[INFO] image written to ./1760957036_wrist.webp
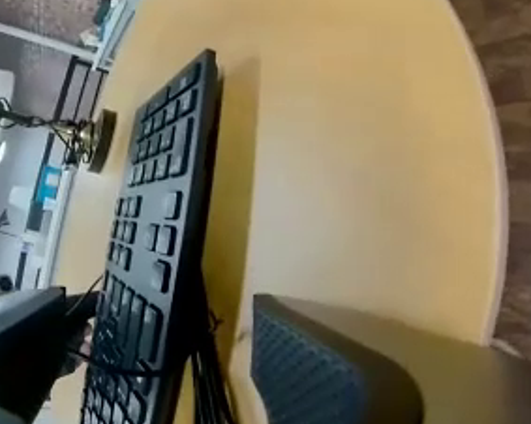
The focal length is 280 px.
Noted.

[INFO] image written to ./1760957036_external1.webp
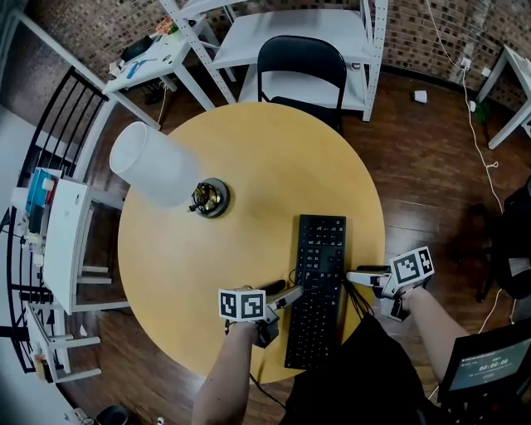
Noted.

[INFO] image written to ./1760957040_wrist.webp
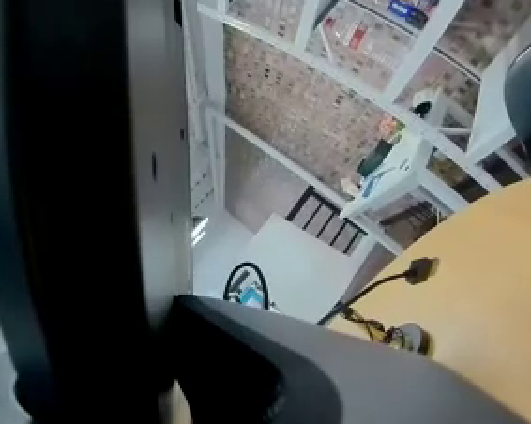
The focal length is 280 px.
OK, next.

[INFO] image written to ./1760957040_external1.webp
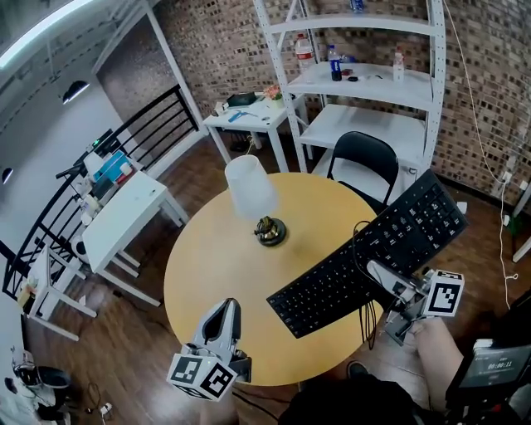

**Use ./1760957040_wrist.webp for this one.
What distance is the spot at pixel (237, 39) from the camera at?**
2.170 metres.

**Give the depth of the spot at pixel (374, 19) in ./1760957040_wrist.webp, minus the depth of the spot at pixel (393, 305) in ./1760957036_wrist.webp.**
1.320 metres.

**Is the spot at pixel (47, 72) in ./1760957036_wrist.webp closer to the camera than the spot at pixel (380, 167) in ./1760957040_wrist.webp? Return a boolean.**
False

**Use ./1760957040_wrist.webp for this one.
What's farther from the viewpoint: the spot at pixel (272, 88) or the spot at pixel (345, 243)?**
The spot at pixel (345, 243).

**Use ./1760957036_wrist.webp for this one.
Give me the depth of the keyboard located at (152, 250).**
0.158 metres.

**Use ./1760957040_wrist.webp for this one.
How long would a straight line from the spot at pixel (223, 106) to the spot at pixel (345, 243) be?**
2.149 metres.

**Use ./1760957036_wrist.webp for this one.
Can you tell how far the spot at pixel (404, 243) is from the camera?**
0.089 metres.

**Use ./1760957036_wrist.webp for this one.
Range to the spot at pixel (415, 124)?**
0.089 metres.

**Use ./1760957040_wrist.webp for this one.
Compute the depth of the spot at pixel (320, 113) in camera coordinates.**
2.435 metres.

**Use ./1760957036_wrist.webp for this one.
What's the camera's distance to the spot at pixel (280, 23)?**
0.140 metres.

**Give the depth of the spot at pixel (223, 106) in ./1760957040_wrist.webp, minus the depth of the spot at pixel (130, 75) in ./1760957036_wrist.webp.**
2.855 metres.

